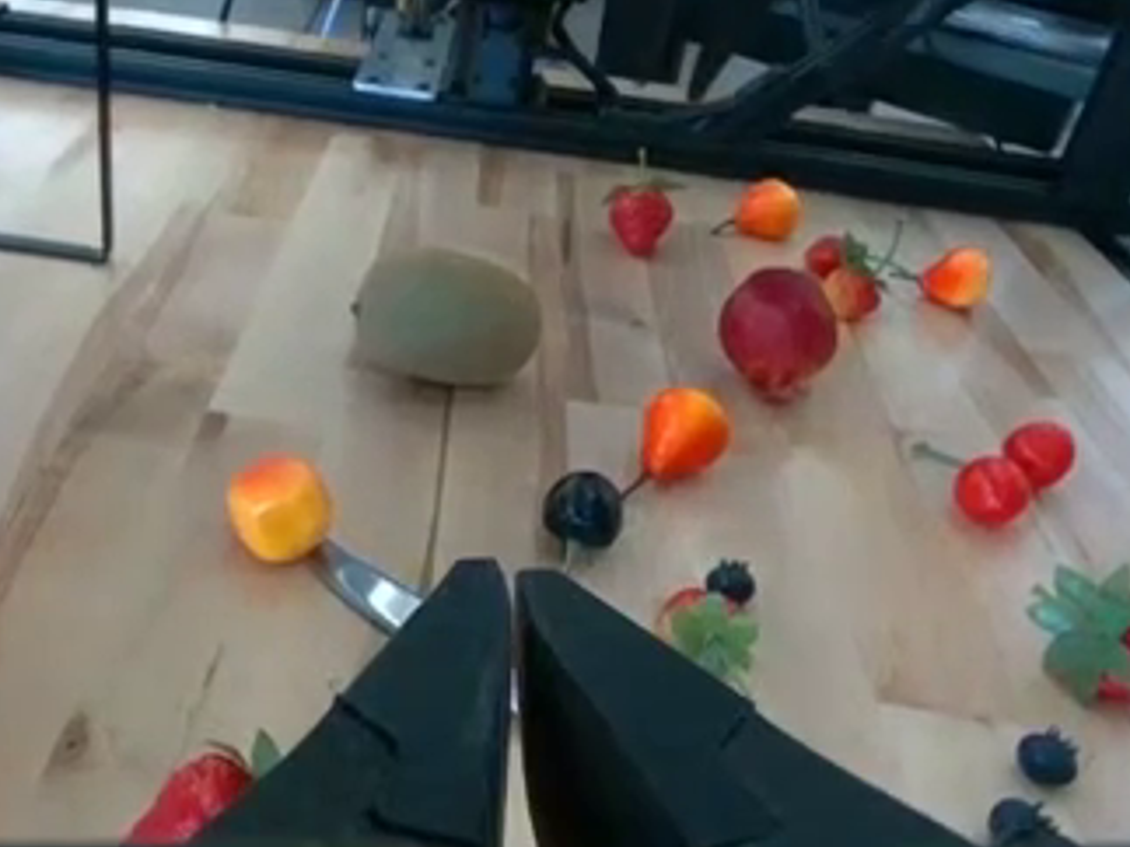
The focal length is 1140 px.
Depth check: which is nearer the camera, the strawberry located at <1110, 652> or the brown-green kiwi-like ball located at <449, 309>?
strawberry

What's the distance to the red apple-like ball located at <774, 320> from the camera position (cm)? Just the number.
45.1

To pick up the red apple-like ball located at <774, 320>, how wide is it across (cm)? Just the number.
4.6

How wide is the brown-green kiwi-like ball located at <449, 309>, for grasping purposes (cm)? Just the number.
7.0

